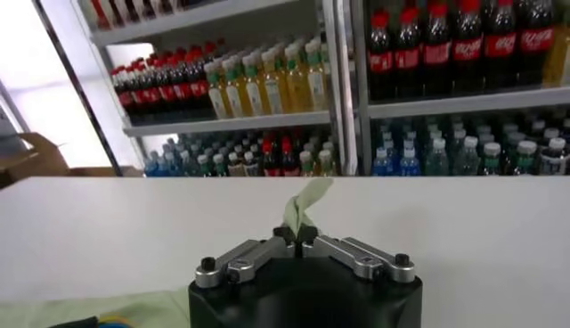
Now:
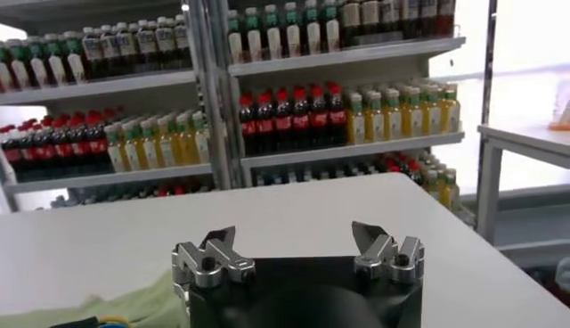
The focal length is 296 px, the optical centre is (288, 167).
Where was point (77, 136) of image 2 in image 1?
[178, 77]
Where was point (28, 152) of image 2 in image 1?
[137, 96]
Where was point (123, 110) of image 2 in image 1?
[224, 44]
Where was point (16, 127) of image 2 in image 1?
[125, 68]
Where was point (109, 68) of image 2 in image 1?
out of view
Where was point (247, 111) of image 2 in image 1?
[381, 38]
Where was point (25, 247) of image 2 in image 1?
[105, 247]
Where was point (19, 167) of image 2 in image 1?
[131, 110]
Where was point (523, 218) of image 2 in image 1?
out of view
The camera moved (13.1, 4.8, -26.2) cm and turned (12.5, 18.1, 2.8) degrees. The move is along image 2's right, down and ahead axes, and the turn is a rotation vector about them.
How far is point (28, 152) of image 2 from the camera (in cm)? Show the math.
In image 1: (137, 96)
Lens distortion: small
Corrected for the turn = (137, 96) rotated by (-12.5, -18.1, -2.8) degrees = (-4, 165)
Disparity in x = -4 − 28 = -32 px
Pixels from centre = -4 − 288 = -292 px
Depth = (focal length × move right − pixels from centre × move ahead) / disparity = (296 × 13.1 − (-292) × (-26.2)) / (-32) = (3877.6 − 7650.4) / (-32) = -3772.8 / (-32) = 117.9 cm
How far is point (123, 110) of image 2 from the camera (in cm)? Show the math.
In image 1: (224, 44)
Lens distortion: small
Corrected for the turn = (224, 44) rotated by (-12.5, -18.1, -2.8) degrees = (118, 110)
Disparity in x = 118 − 123 = -5 px, too small to triangulate
Estimated depth ≈ 140.3 cm
